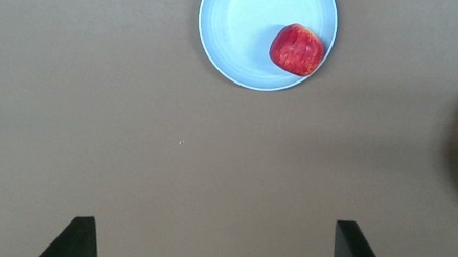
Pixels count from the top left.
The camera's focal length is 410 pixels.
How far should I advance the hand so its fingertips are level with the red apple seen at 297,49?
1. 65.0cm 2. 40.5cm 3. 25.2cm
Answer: 2
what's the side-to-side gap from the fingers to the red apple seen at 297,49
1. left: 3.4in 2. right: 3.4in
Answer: 2
